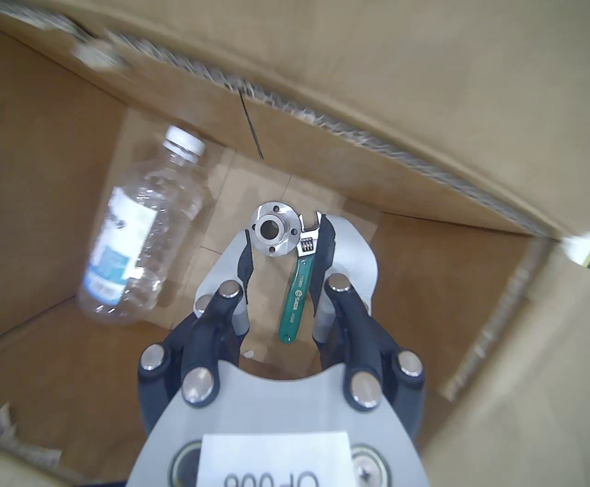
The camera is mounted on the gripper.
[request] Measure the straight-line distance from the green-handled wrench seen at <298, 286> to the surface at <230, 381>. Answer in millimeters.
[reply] I'd say 187 mm.
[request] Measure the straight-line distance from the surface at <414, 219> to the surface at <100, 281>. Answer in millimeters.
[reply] I'd say 273 mm.
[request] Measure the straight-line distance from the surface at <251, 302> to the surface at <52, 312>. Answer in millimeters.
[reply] I'd say 198 mm.
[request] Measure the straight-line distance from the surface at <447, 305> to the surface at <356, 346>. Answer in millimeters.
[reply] I'd say 95 mm.
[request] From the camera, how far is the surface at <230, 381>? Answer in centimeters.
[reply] I'd estimate 6.1 cm.
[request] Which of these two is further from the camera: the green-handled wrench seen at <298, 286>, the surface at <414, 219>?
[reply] The green-handled wrench seen at <298, 286> lies farther out.
